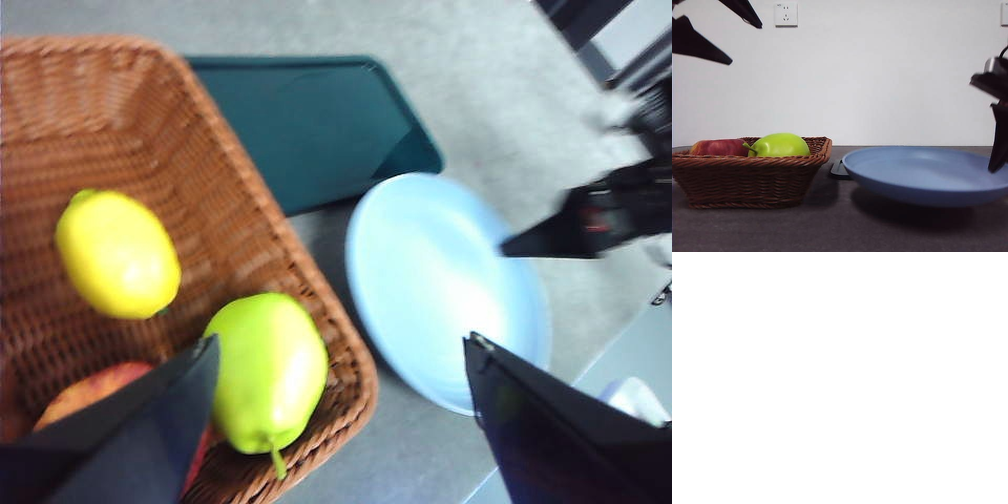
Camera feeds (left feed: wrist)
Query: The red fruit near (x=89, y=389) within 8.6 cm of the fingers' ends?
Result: No.
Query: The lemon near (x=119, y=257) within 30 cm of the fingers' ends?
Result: Yes.
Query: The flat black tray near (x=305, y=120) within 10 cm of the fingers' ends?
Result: No.
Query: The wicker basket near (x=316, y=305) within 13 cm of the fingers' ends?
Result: No.
